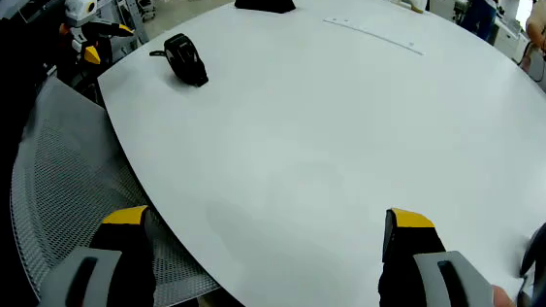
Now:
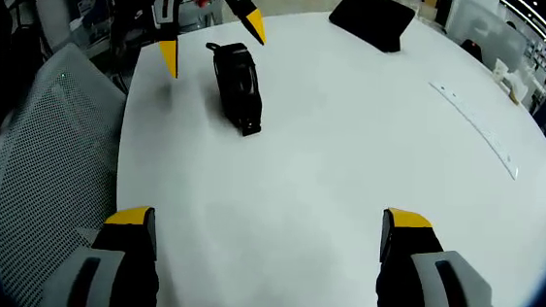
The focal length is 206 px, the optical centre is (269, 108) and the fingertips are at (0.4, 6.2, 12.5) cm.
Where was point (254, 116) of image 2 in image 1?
[202, 73]
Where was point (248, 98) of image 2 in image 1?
[194, 65]
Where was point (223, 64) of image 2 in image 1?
[171, 48]
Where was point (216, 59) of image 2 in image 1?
[167, 47]
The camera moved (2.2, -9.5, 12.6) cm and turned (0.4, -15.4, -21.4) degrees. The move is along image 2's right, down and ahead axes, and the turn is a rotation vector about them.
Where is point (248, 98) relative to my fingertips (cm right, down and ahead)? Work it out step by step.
Match in image 1: (194, 65)
Lens distortion: too large to triangulate
Depth ≈ 24.3 cm
Right of the camera = (x - centre x) · depth / focal length = (248 - 269) · 24.3 / 206 = -2.5 cm
Down from the camera = (y - centre y) · depth / focal length = (98 - 108) · 24.3 / 206 = -1.2 cm
From the fingertips = (right, down, depth) - fingertips = (-2.5, -1.2, 24.3) - (0.4, 6.2, 12.5) = (-2.9, -7.4, 11.8) cm
Between the fingers? no
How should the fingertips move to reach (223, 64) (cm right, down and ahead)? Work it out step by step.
Match in image 1: (171, 48)
Lens distortion: too large to triangulate
Depth ≈ 23.8 cm
Right of the camera = (x - centre x) · depth / focal length = (223 - 269) · 23.8 / 206 = -5.3 cm
Down from the camera = (y - centre y) · depth / focal length = (64 - 108) · 23.8 / 206 = -5.1 cm
From the fingertips = (right, down, depth) - fingertips = (-5.3, -5.1, 23.8) - (0.4, 6.2, 12.5) = (-5.7, -11.3, 11.3) cm
Between the fingers? no
